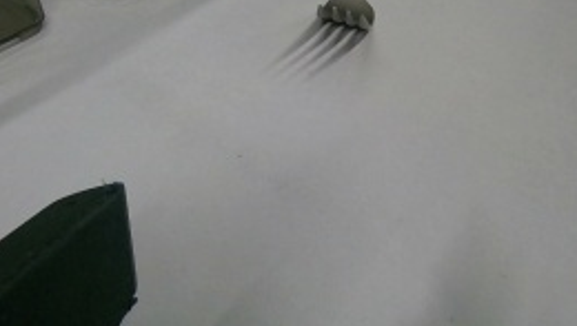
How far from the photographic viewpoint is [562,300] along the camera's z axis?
0.447ft

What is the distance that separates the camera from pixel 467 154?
0.171 metres

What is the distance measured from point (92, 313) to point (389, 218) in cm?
9.7

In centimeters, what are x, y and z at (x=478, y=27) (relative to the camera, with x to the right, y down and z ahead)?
(9.1, -6.5, 22.5)

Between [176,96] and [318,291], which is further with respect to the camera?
[176,96]

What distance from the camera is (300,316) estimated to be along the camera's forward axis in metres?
0.127

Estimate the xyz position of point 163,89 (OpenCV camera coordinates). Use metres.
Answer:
(-0.045, -0.026, 0.177)

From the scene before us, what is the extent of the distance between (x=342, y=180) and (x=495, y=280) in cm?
5.6

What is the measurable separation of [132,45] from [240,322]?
0.120 metres

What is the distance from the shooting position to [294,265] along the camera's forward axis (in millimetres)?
137

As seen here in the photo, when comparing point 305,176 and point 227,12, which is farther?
point 227,12

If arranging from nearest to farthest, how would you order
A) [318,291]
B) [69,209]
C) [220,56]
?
[69,209], [318,291], [220,56]

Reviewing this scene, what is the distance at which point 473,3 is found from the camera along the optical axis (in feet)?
0.784

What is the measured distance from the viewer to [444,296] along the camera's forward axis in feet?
0.441

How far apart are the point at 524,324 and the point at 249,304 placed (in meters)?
0.077

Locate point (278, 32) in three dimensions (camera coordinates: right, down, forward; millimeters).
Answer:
(-4, -56, 206)

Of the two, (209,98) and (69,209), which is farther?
(209,98)

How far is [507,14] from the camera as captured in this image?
0.771 ft

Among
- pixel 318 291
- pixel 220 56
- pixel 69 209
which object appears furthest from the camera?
pixel 220 56

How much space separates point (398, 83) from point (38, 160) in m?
0.131

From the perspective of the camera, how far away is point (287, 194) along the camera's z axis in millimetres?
153

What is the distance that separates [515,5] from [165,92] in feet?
0.603

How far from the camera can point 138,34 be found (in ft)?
0.644
